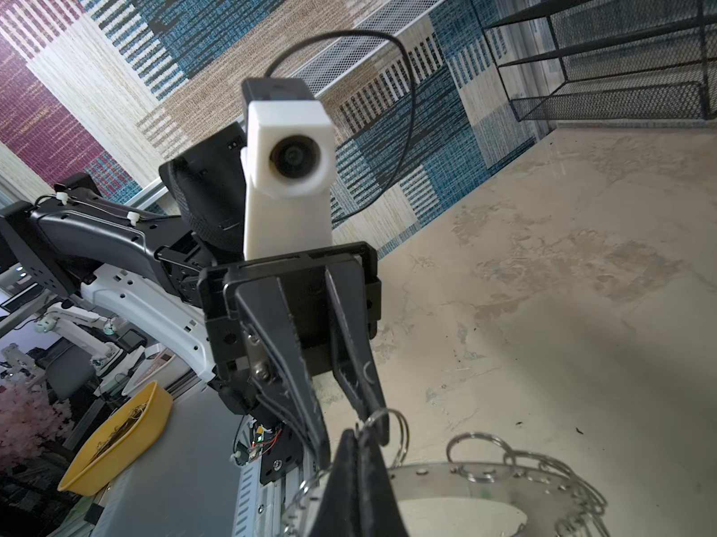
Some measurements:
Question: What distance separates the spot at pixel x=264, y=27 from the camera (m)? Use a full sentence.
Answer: The spot at pixel x=264, y=27 appears at a camera distance of 0.567 meters.

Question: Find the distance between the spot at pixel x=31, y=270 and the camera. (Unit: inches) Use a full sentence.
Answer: The spot at pixel x=31, y=270 has a depth from the camera of 13.2 inches.

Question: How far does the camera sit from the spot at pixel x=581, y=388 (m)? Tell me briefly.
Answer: The spot at pixel x=581, y=388 sits 0.295 meters from the camera.

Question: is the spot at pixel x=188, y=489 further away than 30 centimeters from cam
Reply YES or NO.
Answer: YES

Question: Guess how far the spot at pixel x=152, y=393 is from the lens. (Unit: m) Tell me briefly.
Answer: The spot at pixel x=152, y=393 sits 0.728 meters from the camera.

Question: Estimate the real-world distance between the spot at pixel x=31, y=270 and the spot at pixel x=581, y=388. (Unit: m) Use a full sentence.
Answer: A straight line from the spot at pixel x=31, y=270 to the spot at pixel x=581, y=388 would be 0.594 meters long.

